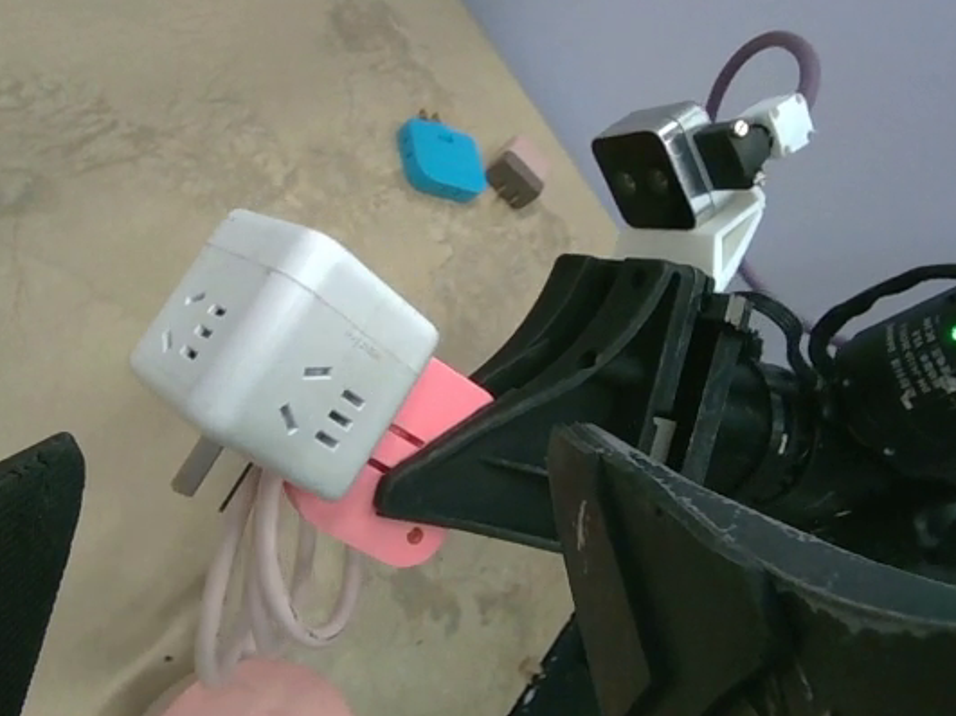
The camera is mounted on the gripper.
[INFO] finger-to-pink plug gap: 11 cm
